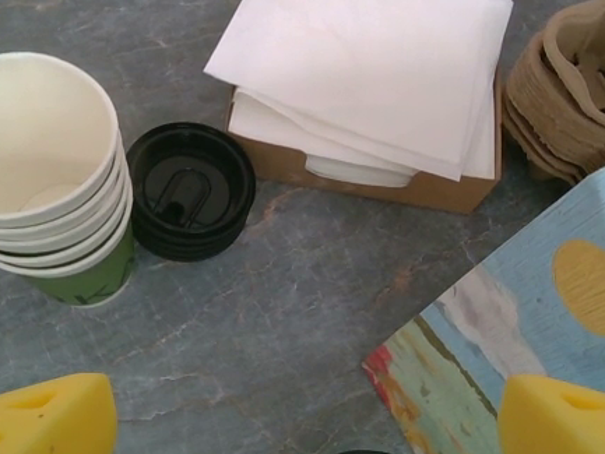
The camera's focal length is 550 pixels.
How far back from the lens is the spot at (83, 136)? Give it in centimeters.
Answer:
28.7cm
Let me know the depth of the napkins at (369, 42). Give it in centimeters.
Answer:
43.7cm
Which object lies further away from the lens, the spot at (76, 192) or the spot at (345, 87)?
Answer:
the spot at (345, 87)
depth from camera for the bare black lid at (192, 192)
Give it in centimeters.
Answer:
38.1cm
Tell me how far into the scene the spot at (393, 260) sits, measured from the camera. Give it in centimeters.
Answer:
42.6cm
Which one is deeper in the image, the spot at (193, 382) or the spot at (151, 55)?
Answer:
the spot at (151, 55)
the depth at the spot at (104, 313)? Give it in centimeters.
Answer:
38.0cm
Between the spot at (393, 260) and the bare black lid at (192, 192), how far is it? Give it in centimeters.
Answer:
16.1cm
